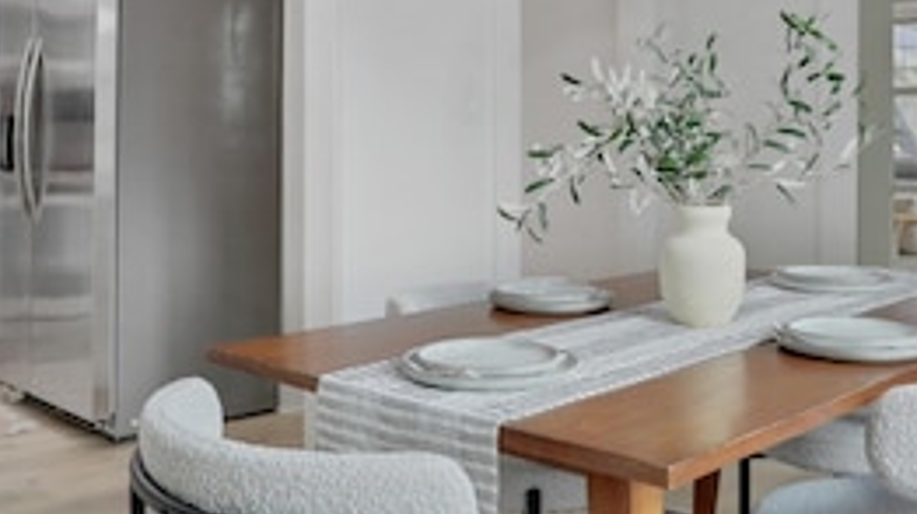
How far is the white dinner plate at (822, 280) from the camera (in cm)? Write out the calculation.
Edge pixels: (767, 277), (893, 277)
Physical size ≈ 31.2 cm
Size in pixels = 893 - 767 = 126 px
Focal length ≈ 1150 px
Distance = focal length × physical size / size in pixels = 1150 × 31.2 / 126 = 284.8 cm
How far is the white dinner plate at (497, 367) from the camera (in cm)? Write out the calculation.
Edge pixels: (398, 367), (575, 359)
Physical size ≈ 29.2 cm
Size in pixels = √((575 - 398)² + (367 - 359)²) = 177 px
Distance = focal length × physical size / size in pixels = 1150 × 29.2 / 177 = 189.7 cm
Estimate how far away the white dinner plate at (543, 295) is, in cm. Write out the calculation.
Edge pixels: (488, 297), (611, 297)
Physical size ≈ 26.9 cm
Size in pixels = 611 - 488 = 123 px
Distance = focal length × physical size / size in pixels = 1150 × 26.9 / 123 = 251.5 cm
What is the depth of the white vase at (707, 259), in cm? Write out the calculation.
Edge pixels: (701, 204), (701, 329)
Physical size ≈ 25.1 cm
Size in pixels = 329 - 204 = 125 px
Distance = focal length × physical size / size in pixels = 1150 × 25.1 / 125 = 230.9 cm
